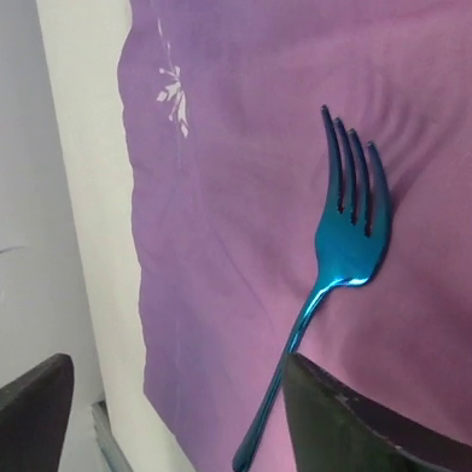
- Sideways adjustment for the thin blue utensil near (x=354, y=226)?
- Right 4.7 cm.
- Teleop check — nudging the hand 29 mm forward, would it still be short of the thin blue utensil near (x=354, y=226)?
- No.
